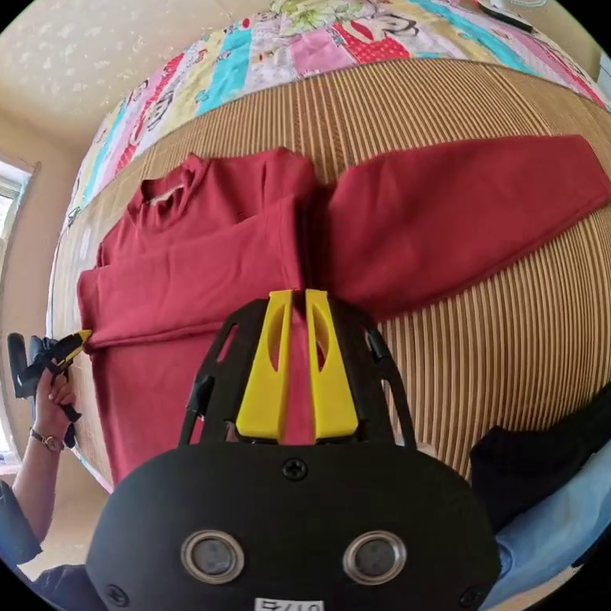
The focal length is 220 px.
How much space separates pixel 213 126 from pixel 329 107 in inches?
9.36

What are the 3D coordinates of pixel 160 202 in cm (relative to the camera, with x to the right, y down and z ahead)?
(-24.6, -17.4, 30.3)

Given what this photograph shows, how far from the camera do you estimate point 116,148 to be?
0.516 m

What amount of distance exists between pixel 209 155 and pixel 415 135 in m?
0.338

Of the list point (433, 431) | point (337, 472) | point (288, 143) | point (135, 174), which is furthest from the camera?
point (135, 174)

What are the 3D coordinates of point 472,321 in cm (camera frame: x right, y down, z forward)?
(16.9, 1.7, 18.9)

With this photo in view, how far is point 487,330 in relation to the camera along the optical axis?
18.3 cm

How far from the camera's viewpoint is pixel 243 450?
49mm

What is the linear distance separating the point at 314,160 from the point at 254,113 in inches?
7.53

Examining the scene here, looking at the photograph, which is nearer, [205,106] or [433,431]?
[433,431]

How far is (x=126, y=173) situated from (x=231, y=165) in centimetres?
45.7

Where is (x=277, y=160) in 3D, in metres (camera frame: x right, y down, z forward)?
(-0.033, -0.184, 0.245)

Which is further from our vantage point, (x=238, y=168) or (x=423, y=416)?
(x=238, y=168)

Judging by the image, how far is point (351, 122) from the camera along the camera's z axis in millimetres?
251

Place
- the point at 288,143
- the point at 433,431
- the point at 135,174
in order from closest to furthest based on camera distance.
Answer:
1. the point at 433,431
2. the point at 288,143
3. the point at 135,174

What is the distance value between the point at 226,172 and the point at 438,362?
36.4 centimetres

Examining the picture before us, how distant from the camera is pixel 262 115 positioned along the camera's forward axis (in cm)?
29.8

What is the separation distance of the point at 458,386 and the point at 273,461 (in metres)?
0.218

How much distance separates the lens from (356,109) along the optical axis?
0.822ft

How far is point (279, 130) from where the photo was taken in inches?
11.10

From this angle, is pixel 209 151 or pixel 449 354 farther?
pixel 209 151

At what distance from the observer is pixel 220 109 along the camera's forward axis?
1.099 ft

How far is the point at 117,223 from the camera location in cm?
36.5
